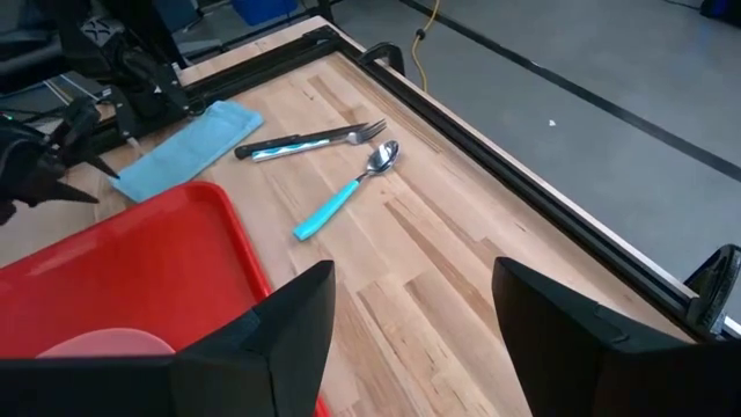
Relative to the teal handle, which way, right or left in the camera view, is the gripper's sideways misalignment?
Right.
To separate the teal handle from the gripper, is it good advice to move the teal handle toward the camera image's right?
No.
